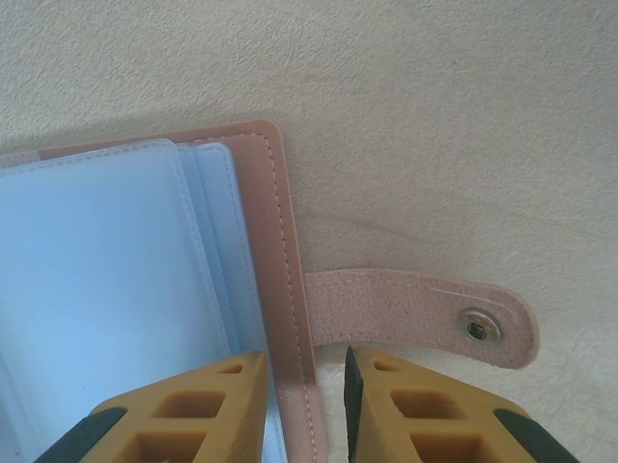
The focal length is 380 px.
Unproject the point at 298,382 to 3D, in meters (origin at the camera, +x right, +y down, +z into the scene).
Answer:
(-0.002, 0.044, 0.109)

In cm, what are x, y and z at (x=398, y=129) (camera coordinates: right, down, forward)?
(2.4, -2.6, 10.0)

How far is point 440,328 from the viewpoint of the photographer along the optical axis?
0.11 m

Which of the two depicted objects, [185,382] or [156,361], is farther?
[156,361]

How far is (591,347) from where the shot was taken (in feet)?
0.38

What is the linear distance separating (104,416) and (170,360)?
0.127 feet

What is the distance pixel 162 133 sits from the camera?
3.78 inches

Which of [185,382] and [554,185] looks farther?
[554,185]

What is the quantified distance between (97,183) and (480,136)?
0.10 m

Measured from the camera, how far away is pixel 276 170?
0.10 meters

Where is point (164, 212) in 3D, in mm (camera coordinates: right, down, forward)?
(-34, -4, 92)

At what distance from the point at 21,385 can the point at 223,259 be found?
65 mm

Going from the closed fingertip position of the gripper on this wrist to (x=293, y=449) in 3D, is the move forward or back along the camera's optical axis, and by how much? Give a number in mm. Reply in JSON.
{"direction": "forward", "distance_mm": 20}

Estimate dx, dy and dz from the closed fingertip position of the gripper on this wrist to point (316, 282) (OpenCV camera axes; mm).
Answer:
(2, -19, 12)

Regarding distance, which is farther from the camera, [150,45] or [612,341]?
[612,341]

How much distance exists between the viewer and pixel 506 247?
108 millimetres

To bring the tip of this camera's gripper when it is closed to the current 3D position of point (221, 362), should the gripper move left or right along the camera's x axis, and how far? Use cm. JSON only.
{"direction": "left", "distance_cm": 1.9}

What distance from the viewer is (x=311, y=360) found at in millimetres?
108

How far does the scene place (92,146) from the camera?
96mm

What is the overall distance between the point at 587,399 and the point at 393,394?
3.57 inches

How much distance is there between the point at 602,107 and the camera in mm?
102

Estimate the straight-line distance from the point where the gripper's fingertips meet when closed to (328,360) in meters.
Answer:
0.02

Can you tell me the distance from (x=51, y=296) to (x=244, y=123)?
6.5 centimetres

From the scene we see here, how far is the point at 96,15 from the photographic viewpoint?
0.296 ft
